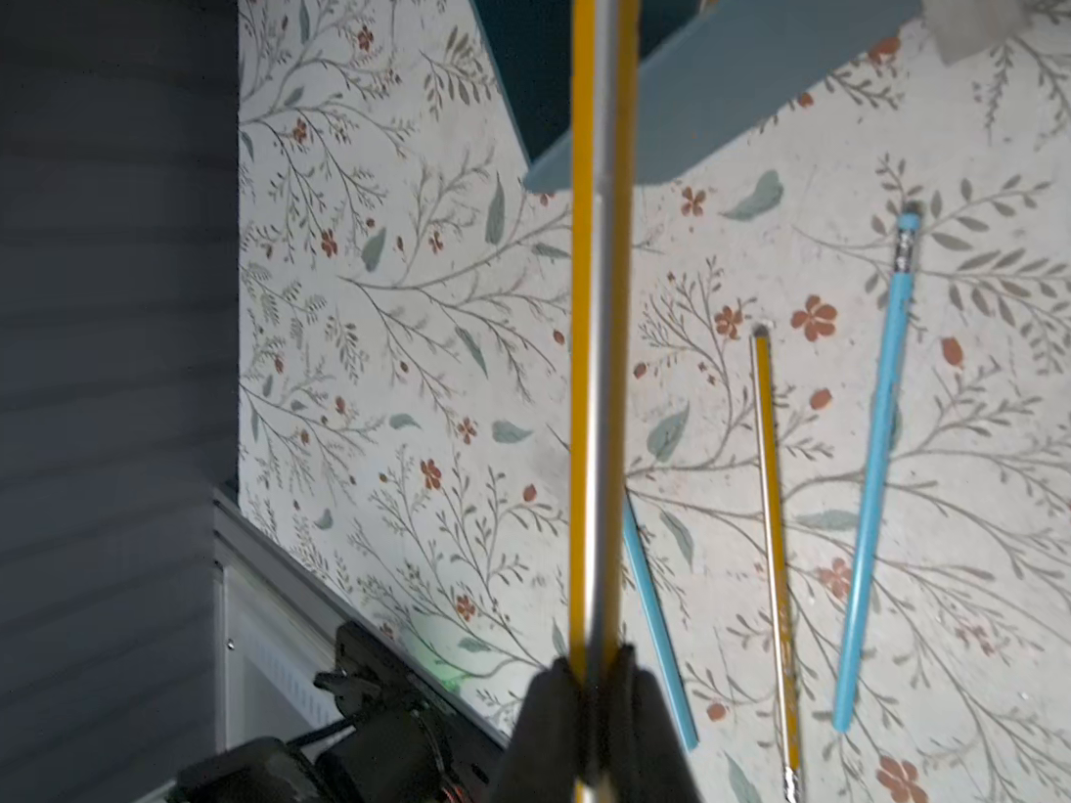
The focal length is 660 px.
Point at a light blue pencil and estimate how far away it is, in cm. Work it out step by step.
Location: (907, 222)
Endpoints: (841, 732), (911, 208)
Size in pixels = √((911 − 841)² + (732 − 208)²) = 529 px
True size ≈ 18.9 cm
Distance from the camera = focal length × true size / size in pixels = 660 × 18.9 / 529 = 23.6 cm
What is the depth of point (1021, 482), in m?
0.217
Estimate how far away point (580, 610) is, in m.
0.085
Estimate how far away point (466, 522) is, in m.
0.390
